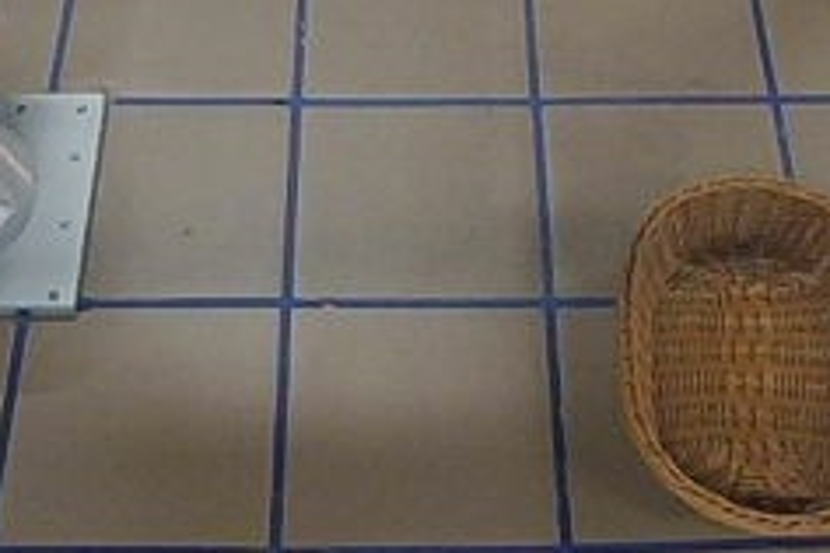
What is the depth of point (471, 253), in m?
1.211
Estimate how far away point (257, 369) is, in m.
1.148
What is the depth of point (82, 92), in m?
1.302
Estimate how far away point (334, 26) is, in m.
1.351
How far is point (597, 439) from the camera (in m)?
1.112
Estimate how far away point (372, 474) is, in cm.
109.7
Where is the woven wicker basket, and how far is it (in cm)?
(789, 295), 116.2 cm
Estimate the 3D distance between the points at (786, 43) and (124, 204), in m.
0.695
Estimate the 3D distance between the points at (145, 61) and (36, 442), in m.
0.438
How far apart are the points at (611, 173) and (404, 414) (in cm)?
33.1
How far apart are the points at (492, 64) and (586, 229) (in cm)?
22.3
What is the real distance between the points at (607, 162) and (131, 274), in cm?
47.0
